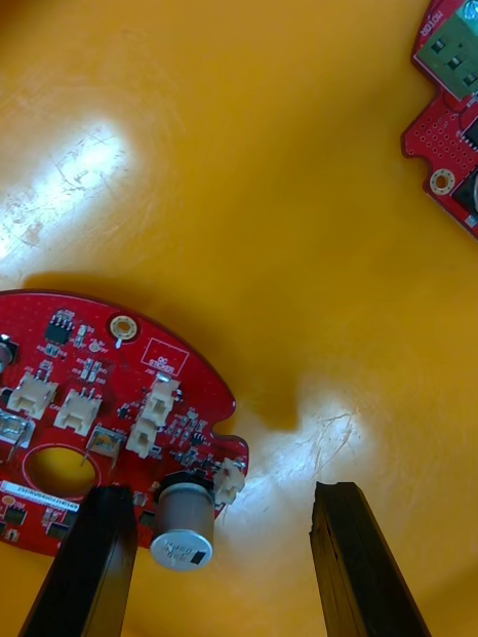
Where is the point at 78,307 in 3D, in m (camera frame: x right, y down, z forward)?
(-0.036, -0.003, 0.088)

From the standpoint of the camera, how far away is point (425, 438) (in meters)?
0.130

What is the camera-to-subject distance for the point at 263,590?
0.472 ft

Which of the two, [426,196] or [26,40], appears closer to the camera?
[26,40]

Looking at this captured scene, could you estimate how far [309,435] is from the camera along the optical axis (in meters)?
0.125

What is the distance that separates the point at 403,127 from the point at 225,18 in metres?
0.050

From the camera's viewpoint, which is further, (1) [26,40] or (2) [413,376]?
(2) [413,376]

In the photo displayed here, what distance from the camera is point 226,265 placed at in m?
0.105

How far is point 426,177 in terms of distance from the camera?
98 mm

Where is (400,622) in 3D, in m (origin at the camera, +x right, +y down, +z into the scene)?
(0.028, 0.052, 0.071)

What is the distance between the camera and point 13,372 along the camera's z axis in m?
0.095

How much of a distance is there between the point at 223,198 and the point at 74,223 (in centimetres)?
3.7

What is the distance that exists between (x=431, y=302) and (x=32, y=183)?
110mm

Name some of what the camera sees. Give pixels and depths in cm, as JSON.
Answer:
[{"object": "board", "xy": [92, 397], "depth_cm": 9.8}]

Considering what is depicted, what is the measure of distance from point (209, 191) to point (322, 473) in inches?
3.66

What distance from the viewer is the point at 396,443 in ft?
0.424

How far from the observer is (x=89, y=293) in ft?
0.339
